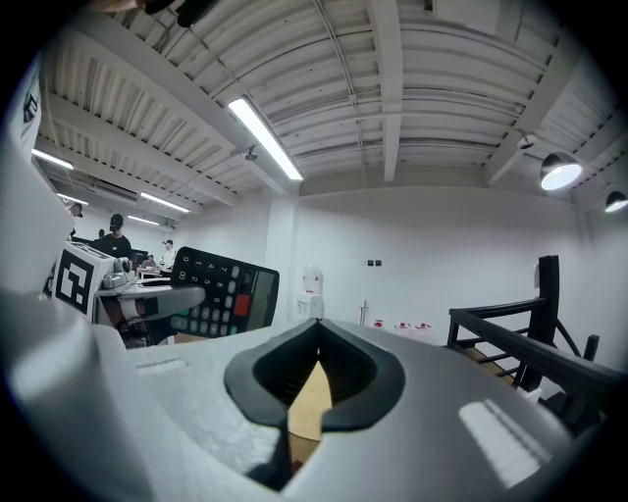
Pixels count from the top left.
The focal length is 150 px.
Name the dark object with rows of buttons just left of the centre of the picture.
It is a black calculator.
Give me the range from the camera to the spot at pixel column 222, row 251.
Around 3.22 m
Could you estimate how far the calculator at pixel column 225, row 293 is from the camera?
Around 0.19 m
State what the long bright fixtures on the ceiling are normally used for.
Lighting the room.
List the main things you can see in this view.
There are black and silver gripper jaws, a calculator, a black-and-white square marker, a black railing-like frame, ceiling lights, white walls and a few people in the background.
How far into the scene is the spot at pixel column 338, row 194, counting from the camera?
Around 2.41 m
